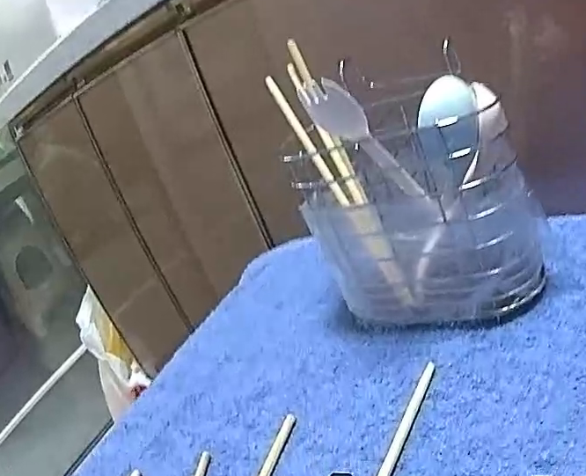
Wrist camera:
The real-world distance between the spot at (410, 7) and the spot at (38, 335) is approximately 1111 millimetres.
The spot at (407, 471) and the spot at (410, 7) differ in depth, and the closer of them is the spot at (407, 471).
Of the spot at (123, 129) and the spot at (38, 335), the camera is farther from the spot at (38, 335).
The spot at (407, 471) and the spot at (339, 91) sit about 190 millimetres from each other.
